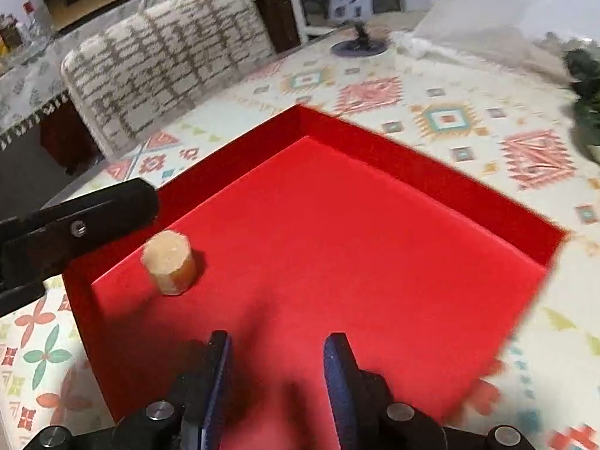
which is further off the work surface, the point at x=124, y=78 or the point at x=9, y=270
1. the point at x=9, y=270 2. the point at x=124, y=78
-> 1
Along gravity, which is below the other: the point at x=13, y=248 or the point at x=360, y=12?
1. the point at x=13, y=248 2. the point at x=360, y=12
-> 2
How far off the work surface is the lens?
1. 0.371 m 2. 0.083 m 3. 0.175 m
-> 3
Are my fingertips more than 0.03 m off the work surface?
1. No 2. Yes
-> 2
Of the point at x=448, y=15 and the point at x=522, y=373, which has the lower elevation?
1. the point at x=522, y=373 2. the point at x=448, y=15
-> 1
